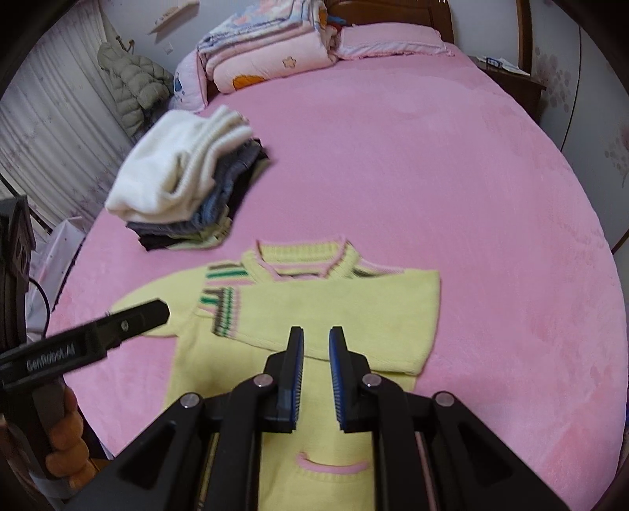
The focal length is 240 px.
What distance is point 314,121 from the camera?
1.770 feet

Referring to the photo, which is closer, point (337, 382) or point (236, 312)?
point (337, 382)

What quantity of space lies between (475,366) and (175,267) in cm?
49.6

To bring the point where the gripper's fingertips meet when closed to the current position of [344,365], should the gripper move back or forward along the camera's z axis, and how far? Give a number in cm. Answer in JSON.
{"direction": "back", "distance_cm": 4.1}

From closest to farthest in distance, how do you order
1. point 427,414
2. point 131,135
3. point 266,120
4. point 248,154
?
point 427,414 < point 248,154 < point 266,120 < point 131,135

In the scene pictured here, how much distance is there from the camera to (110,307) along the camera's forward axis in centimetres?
41.5

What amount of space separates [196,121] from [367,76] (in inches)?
25.37

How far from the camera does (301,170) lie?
438mm

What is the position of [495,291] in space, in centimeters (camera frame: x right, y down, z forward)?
(21.7, 2.5, 23.0)

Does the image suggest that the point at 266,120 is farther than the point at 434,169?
Yes

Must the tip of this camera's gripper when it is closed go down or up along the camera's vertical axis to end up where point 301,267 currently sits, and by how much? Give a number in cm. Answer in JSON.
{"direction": "up", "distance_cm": 4.1}

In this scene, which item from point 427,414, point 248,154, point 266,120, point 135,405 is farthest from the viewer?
point 266,120

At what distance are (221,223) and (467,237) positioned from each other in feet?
1.29

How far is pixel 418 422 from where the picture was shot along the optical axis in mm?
63

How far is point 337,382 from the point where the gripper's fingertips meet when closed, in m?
0.05

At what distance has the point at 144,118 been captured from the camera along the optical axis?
1220mm

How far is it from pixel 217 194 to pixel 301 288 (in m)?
0.23

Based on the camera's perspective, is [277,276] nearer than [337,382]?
No

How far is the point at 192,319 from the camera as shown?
0.31 m

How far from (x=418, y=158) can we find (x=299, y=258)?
0.29 metres

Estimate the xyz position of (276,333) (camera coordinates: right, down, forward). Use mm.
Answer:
(-47, 75, 281)

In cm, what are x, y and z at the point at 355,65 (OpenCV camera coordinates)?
(17.7, -91.9, 77.7)

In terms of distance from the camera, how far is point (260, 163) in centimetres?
48.0

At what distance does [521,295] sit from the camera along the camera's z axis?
21.5 centimetres

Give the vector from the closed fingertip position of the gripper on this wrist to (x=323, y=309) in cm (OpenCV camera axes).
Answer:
(0.8, 0.9, 15.0)

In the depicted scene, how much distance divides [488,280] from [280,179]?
1.292 ft

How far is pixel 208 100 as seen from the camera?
3.279ft
